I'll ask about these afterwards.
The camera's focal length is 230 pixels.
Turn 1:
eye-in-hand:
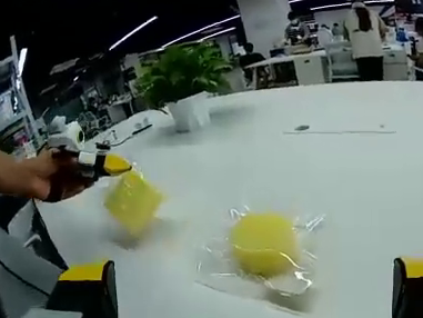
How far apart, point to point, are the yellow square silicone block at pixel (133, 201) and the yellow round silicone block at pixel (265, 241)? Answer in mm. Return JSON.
{"result_mm": 243}
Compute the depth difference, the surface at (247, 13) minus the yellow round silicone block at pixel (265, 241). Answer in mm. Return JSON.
{"result_mm": 4853}
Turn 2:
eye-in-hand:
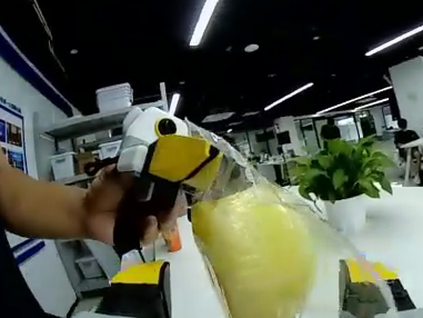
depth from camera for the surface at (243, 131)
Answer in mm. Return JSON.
{"result_mm": 6309}
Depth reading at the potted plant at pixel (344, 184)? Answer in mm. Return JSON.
{"result_mm": 638}
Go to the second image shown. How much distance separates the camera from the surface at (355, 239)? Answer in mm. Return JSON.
{"result_mm": 596}
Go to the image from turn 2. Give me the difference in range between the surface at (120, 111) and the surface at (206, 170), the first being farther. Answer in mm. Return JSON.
{"result_mm": 2032}
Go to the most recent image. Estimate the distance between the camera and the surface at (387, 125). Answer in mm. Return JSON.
{"result_mm": 4557}
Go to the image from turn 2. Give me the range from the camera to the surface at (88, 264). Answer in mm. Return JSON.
{"result_mm": 2118}
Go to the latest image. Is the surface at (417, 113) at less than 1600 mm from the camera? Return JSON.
{"result": false}
